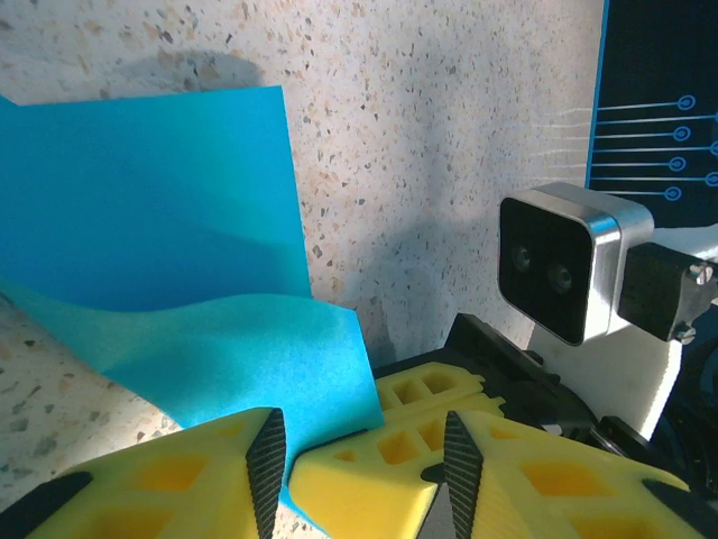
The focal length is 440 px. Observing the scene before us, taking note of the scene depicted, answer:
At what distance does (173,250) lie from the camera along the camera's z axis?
97 mm

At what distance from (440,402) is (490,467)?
72mm

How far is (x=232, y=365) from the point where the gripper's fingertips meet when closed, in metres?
0.03

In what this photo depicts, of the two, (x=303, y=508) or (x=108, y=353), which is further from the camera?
(x=303, y=508)

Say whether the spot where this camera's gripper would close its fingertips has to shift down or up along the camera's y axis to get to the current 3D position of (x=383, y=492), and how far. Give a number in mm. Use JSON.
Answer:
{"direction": "down", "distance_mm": 23}

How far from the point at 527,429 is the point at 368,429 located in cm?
5.9

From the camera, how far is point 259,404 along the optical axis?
106 mm

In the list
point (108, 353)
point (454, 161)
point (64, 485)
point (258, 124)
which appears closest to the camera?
point (64, 485)

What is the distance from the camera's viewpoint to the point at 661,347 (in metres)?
0.13

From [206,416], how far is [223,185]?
54mm

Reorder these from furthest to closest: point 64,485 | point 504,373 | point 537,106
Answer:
1. point 537,106
2. point 504,373
3. point 64,485

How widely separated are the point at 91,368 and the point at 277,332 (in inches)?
1.52

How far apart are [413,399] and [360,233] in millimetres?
60

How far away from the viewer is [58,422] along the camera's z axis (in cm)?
8.4

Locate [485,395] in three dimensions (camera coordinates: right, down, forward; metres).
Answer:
(0.040, 0.040, 0.139)

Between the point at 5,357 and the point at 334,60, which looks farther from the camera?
the point at 334,60

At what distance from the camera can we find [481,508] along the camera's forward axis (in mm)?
69

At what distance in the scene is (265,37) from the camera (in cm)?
11.3

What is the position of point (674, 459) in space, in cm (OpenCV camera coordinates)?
(11.6, 7.0, 15.8)

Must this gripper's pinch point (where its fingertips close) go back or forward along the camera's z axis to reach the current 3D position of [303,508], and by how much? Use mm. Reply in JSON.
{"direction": "forward", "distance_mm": 29}

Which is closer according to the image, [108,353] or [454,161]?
[108,353]

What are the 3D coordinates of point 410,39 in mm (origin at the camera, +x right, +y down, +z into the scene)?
(20, -89, 169)

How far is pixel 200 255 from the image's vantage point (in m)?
0.10

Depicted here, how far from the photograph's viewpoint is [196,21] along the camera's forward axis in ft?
0.32

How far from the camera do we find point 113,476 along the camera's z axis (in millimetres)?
63

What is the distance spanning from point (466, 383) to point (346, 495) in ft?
0.18

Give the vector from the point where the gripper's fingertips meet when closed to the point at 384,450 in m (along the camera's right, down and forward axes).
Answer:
(0.006, 0.017, 0.031)
